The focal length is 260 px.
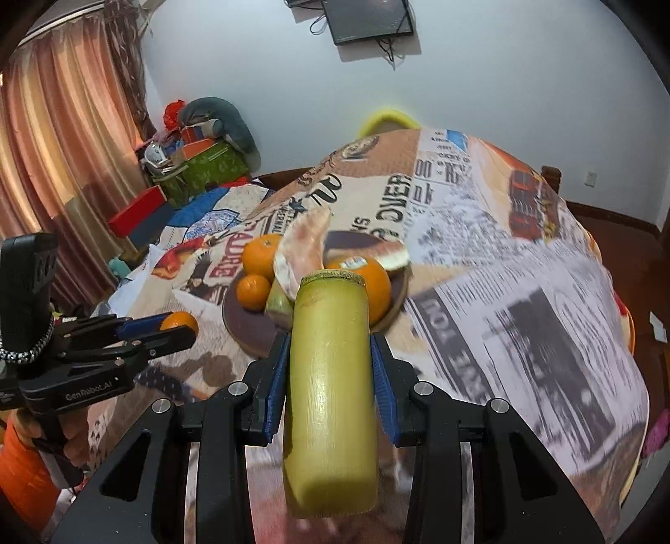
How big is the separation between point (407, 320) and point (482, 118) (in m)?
1.33

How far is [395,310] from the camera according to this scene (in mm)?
211

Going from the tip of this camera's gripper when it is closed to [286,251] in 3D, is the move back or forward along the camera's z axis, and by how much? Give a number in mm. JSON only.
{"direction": "forward", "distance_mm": 86}

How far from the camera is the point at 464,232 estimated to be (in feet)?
0.98

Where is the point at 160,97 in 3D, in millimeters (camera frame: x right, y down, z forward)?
(-1359, -1460, 1385)

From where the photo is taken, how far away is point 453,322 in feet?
0.65

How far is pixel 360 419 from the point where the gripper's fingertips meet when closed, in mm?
47

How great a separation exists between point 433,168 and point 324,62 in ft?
3.67

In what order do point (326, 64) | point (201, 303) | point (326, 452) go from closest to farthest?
point (326, 452) < point (201, 303) < point (326, 64)

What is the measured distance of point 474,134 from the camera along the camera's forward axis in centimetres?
103.6

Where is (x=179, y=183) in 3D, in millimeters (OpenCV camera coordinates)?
(-946, -597, 1383)

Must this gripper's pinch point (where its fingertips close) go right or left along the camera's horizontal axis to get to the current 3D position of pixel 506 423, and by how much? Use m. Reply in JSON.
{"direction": "right", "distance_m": 0.053}

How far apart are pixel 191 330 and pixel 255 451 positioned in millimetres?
103

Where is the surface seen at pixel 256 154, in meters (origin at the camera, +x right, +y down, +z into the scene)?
(-0.491, -0.845, 1.589)

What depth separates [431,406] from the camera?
0.07 metres

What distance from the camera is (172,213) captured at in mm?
1023

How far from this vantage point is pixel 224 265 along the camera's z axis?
1.115ft

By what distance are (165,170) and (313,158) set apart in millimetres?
973

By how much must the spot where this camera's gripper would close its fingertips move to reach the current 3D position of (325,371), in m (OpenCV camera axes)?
(-0.002, 0.000, -0.033)

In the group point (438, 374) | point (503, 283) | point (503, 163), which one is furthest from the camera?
point (503, 163)

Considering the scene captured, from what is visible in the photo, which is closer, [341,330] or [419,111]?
[341,330]

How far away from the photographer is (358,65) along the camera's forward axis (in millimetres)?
985

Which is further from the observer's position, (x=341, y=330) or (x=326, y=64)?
(x=326, y=64)

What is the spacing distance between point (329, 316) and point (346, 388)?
32 millimetres

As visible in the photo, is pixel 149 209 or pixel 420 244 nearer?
pixel 420 244

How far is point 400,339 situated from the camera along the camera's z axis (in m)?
0.20

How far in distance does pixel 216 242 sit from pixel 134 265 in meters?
0.80
